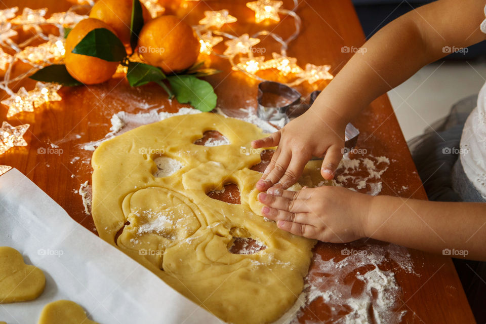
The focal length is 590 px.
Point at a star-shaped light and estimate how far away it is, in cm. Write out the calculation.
Pixel: (44, 51)
Edge pixels: (17, 58), (64, 45)
Size in the image = sqrt((64 - 17)^2 + (58 - 45)^2) = 49 px
Actual size ≈ 6.7 cm
Distance from the camera = focal length * actual size / size in the image = 590 * 6.7 / 49 = 80.7 cm
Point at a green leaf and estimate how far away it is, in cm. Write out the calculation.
Pixel: (101, 45)
Edge pixels: (78, 42), (124, 49)
Size in the image = sqrt((124 - 78)^2 + (49 - 42)^2) = 47 px
Actual size ≈ 5.8 cm
Distance from the camera = focal length * actual size / size in the image = 590 * 5.8 / 47 = 72.8 cm
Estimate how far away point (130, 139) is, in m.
0.72
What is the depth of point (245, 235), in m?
0.65
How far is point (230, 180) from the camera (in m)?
0.70
